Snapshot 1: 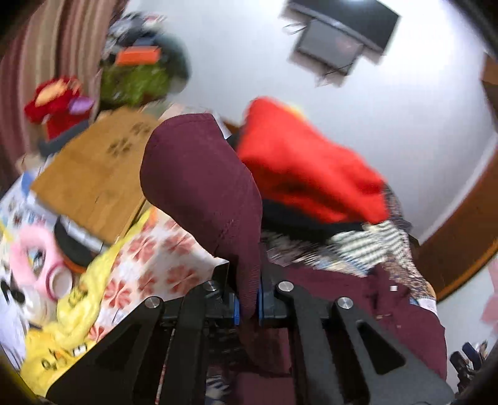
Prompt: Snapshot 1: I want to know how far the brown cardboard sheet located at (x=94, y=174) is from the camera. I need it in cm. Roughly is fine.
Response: In camera coordinates, the brown cardboard sheet located at (x=94, y=174) has a depth of 35 cm.

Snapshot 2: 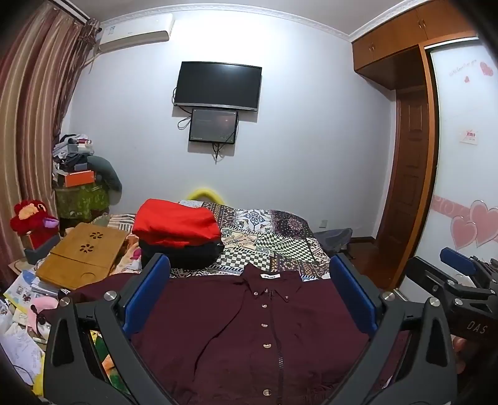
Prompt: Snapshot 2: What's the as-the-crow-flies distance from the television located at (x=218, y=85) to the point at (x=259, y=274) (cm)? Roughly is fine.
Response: The direct distance between the television located at (x=218, y=85) and the point at (x=259, y=274) works out to 148 cm.

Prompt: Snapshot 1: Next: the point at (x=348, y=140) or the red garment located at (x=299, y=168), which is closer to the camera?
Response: The point at (x=348, y=140) and the red garment located at (x=299, y=168) differ in depth, and the closer of them is the red garment located at (x=299, y=168).

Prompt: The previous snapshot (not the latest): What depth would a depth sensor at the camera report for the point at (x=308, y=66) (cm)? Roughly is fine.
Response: The range from the camera to the point at (x=308, y=66) is 100 cm.

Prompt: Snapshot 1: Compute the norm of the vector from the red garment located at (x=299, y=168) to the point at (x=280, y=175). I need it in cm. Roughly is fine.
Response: The real-world distance between the red garment located at (x=299, y=168) and the point at (x=280, y=175) is approximately 2 cm.

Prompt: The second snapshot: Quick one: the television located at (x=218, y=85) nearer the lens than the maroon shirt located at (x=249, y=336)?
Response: no

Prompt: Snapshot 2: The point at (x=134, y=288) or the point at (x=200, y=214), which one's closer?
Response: Of the two, the point at (x=200, y=214) and the point at (x=134, y=288), the one nearest the camera is the point at (x=134, y=288).

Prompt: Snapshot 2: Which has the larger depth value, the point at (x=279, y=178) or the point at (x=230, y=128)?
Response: Comparing the point at (x=230, y=128) and the point at (x=279, y=178), the more distant object is the point at (x=279, y=178).

